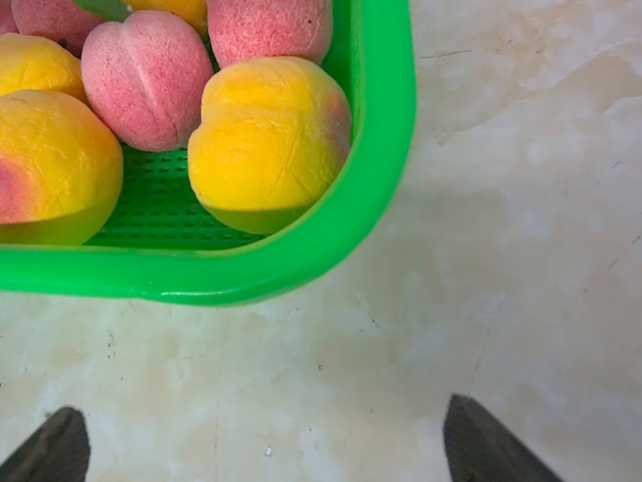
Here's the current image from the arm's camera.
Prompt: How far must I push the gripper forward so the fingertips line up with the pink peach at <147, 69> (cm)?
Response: About 16.1 cm

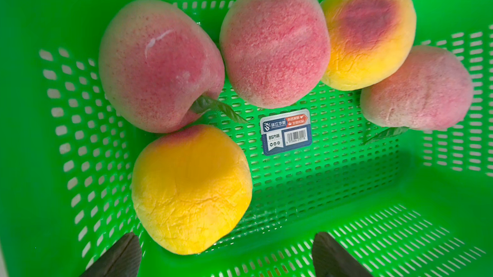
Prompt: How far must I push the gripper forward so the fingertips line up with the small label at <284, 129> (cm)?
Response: About 11.2 cm

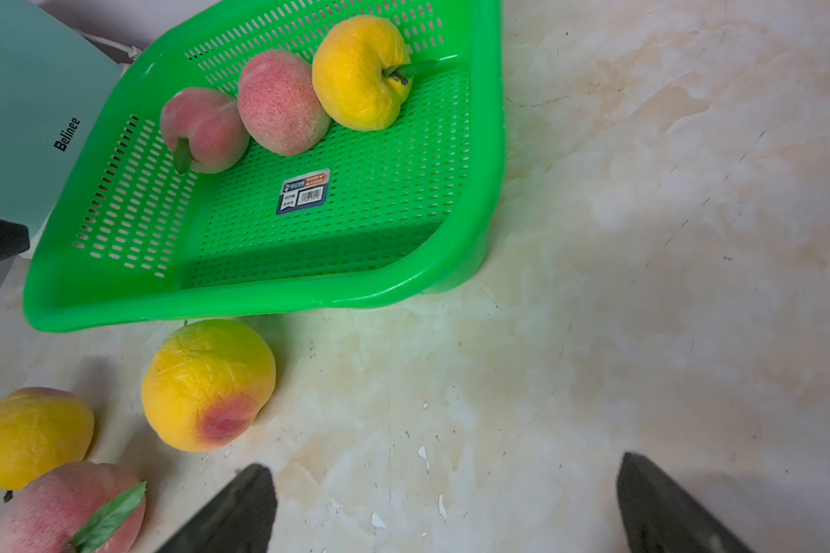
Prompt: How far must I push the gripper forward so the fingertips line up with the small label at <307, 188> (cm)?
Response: About 27.8 cm

